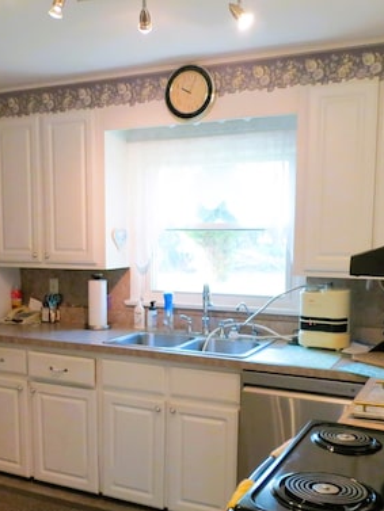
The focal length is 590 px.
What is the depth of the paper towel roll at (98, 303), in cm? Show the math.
Opposite edges: (97, 277), (97, 329)
Actual size ≈ 31.2 cm
Size in pixels = 329 - 277 = 52 px
Distance = focal length · actual size / size in pixels = 590 · 31.2 / 52 = 354.0 cm
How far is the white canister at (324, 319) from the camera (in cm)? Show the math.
Opposite edges: (325, 288), (325, 349)
Actual size ≈ 30.2 cm
Size in pixels = 349 - 288 = 61 px
Distance = focal length · actual size / size in pixels = 590 · 30.2 / 61 = 292.1 cm
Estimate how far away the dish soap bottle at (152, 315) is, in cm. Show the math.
Opposite edges: (151, 300), (151, 330)
Actual size ≈ 17.9 cm
Size in pixels = 330 - 300 = 30 px
Distance = focal length · actual size / size in pixels = 590 · 17.9 / 30 = 352.0 cm
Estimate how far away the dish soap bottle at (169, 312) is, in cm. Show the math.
Opposite edges: (168, 291), (169, 329)
Actual size ≈ 22.3 cm
Size in pixels = √((169 - 168)² + (329 - 291)²) = 38 px
Distance = focal length · actual size / size in pixels = 590 · 22.3 / 38 = 346.2 cm
